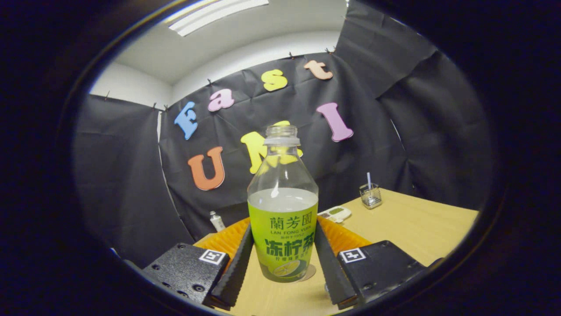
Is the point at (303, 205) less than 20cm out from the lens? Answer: Yep
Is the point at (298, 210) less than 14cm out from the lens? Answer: Yep
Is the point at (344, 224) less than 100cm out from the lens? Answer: Yep
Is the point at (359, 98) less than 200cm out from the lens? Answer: Yep
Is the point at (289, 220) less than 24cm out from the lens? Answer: Yep
